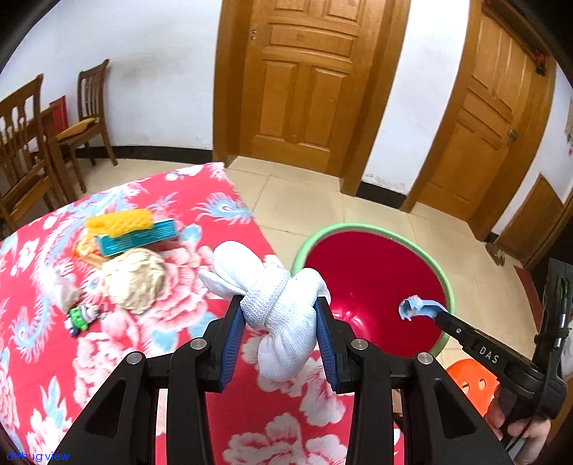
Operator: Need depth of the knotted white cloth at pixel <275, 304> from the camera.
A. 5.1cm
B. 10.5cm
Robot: B.
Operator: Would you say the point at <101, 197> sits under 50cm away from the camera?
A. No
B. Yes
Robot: B.
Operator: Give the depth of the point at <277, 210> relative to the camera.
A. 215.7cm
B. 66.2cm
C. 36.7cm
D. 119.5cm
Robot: D.
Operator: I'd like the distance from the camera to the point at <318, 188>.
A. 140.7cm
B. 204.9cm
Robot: A.
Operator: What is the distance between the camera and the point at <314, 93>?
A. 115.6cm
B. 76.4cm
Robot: A.
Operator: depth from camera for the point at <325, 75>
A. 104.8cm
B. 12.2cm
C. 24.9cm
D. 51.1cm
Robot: A.
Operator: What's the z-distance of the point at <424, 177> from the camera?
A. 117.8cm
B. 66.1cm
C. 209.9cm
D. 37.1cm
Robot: A.
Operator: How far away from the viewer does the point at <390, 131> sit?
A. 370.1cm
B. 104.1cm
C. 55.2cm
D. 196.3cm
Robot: B.
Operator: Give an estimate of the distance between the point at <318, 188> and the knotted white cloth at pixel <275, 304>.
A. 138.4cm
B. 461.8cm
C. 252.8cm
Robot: A.
